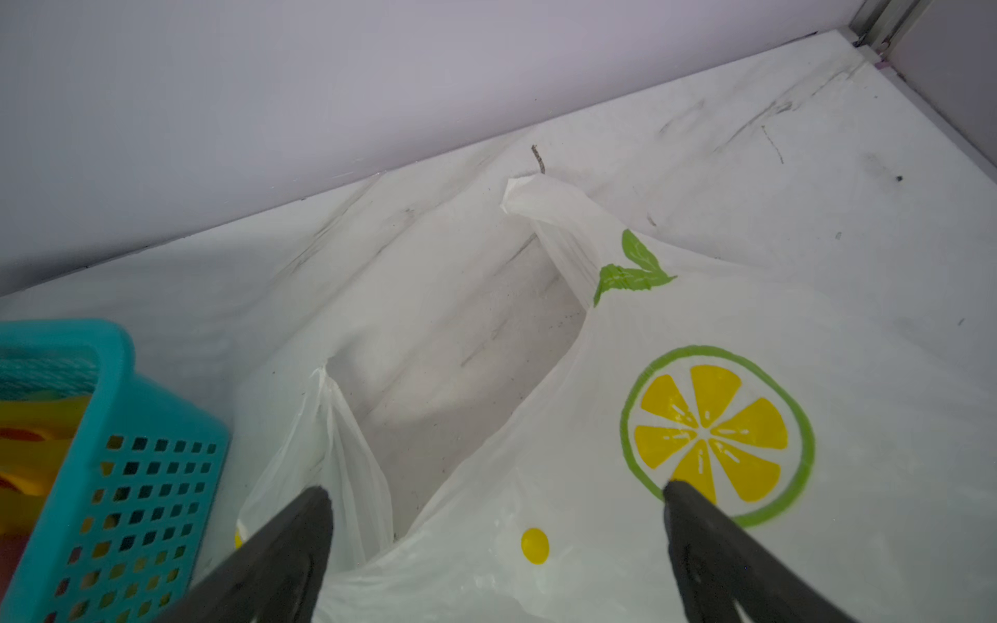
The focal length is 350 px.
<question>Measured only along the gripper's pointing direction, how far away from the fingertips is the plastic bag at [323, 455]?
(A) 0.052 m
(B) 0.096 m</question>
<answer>B</answer>
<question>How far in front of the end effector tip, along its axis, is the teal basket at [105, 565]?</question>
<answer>0.031 m</answer>
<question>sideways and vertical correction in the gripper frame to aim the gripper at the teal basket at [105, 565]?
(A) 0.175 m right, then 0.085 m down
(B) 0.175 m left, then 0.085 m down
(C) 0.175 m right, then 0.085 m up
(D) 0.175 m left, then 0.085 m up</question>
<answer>B</answer>
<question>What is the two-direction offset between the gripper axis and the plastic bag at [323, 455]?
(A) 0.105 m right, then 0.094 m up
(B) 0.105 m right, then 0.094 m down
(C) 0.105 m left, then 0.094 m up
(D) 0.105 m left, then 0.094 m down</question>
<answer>D</answer>
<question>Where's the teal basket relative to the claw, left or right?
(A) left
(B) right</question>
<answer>A</answer>
